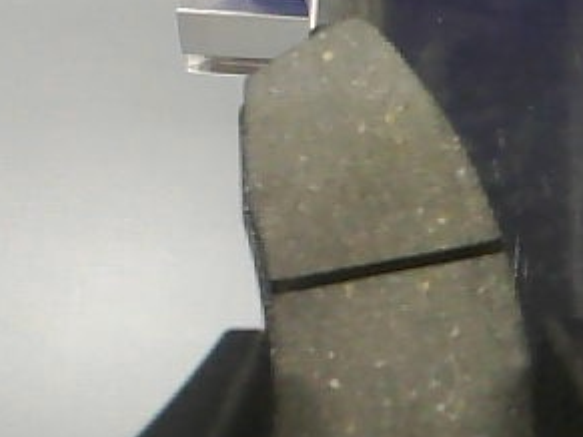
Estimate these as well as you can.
Estimate the camera's range to the spot at x=517, y=37.

It's about 13.3 inches away.

Estimate the camera's range to the spot at x=339, y=317.

It's about 4.6 inches away.

Estimate the camera's range to the spot at x=55, y=239.

It's about 47.7 inches away.

Estimate the camera's range to the spot at x=483, y=297.

It's about 4.6 inches away.

Estimate the camera's range to the spot at x=23, y=373.

It's about 45.2 inches away.

Estimate the camera's range to the spot at x=337, y=243.

It's about 4.9 inches away.

Find the distance between the spot at x=197, y=129 and the camera.

Looks like 48.4 inches.

